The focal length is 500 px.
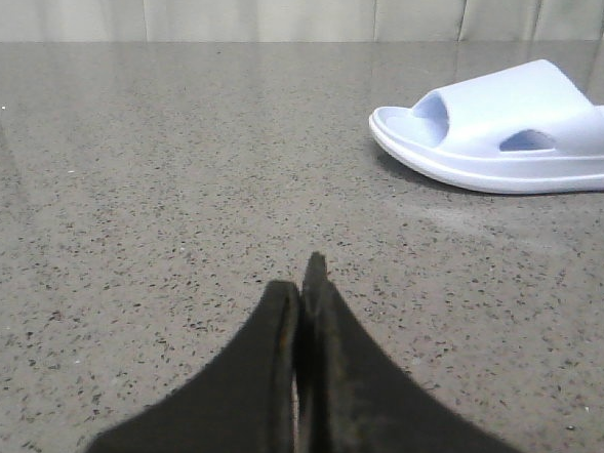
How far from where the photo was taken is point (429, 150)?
0.308 meters

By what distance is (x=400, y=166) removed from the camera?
1.133 ft

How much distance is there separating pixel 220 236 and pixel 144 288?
53 mm

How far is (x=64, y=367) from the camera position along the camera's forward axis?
195 millimetres

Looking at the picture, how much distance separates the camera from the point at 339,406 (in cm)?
6.8

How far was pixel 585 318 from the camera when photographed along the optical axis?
213 mm

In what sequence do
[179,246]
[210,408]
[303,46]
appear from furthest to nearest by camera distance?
[303,46], [179,246], [210,408]

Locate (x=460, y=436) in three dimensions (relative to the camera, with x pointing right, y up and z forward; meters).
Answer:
(0.019, -0.025, 0.061)

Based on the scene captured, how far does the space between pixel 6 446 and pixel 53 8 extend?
0.681 meters

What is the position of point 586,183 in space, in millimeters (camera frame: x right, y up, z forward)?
(170, 26, 301)

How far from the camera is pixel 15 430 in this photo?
0.172 metres

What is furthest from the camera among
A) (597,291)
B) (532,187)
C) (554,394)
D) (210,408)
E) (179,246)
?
(532,187)

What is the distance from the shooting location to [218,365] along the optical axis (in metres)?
0.077

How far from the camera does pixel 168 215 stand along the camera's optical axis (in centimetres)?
29.1

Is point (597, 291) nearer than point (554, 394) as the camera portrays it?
No

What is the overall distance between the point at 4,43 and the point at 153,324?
2.229ft

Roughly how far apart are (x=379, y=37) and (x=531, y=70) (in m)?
0.400

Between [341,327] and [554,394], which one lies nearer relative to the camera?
[341,327]

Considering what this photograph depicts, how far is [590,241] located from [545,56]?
430 mm

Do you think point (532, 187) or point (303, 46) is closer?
point (532, 187)

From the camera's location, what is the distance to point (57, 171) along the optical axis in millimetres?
344

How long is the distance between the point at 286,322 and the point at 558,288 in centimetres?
18.0

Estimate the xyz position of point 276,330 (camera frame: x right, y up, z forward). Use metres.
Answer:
(-0.005, -0.018, 0.090)
